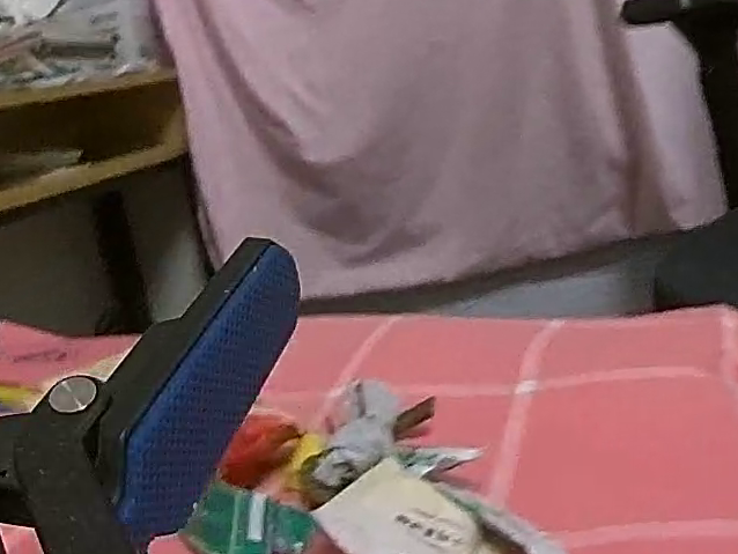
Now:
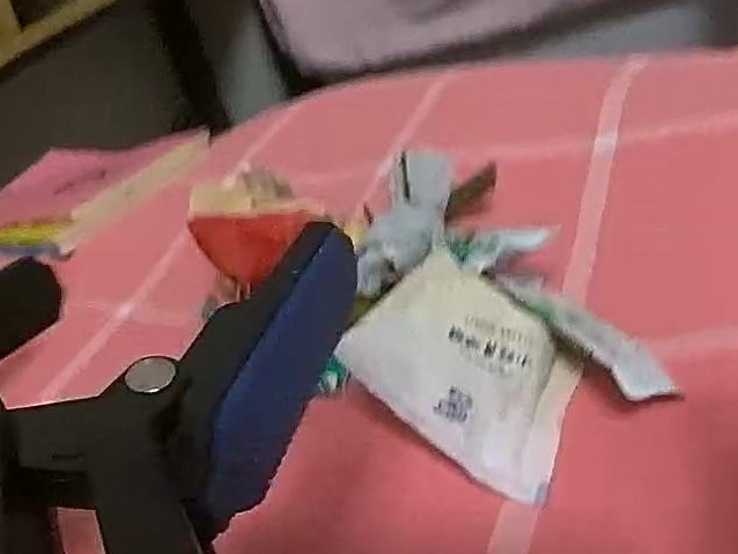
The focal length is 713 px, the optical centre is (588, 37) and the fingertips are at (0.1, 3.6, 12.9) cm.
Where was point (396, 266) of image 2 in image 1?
[354, 466]
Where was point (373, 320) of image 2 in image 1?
[336, 501]
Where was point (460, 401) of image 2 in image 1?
out of view
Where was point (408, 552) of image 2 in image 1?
out of view
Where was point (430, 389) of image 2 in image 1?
out of view
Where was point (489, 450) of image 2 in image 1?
out of view
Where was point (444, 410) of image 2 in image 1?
out of view
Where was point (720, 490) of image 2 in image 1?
out of view
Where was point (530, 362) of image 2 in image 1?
[461, 542]
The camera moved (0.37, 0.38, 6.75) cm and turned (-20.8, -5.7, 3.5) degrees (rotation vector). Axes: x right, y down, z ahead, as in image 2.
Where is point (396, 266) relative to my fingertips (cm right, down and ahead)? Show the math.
Match in image 1: (354, 466)
Lens distortion: too large to triangulate
Estimated depth ≈ 20.4 cm
Right of the camera ≈ -5.9 cm
Down from the camera ≈ 7.0 cm
Offset = (right, down, depth) - fingertips = (-5.9, 7.0, 20.4) - (0.1, 3.6, 12.9) = (-6.0, 3.4, 7.5) cm
Would closing now pinch that exact spot? no
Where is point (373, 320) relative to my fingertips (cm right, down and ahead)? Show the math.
Match in image 1: (336, 501)
Lens distortion: too large to triangulate
Estimated depth ≈ 18.1 cm
Right of the camera ≈ -6.0 cm
Down from the camera ≈ 7.9 cm
Offset = (right, down, depth) - fingertips = (-6.0, 7.9, 18.1) - (0.1, 3.6, 12.9) = (-6.1, 4.3, 5.2) cm
Would closing now pinch that exact spot? no
